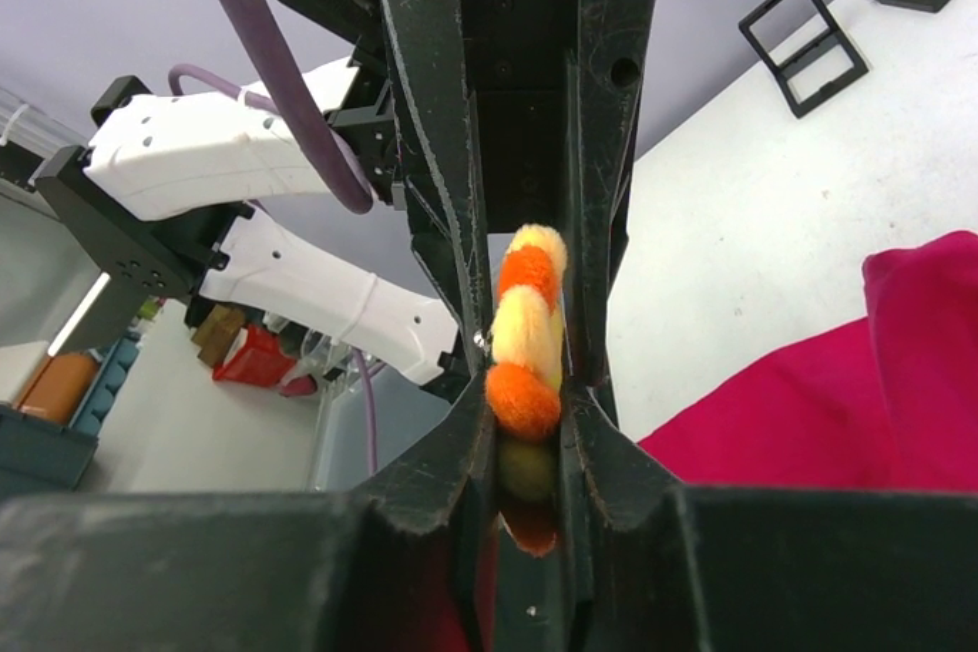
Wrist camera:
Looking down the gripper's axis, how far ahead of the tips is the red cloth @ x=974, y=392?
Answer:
0.066 metres from the fingertips.
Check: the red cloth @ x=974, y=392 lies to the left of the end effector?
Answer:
No
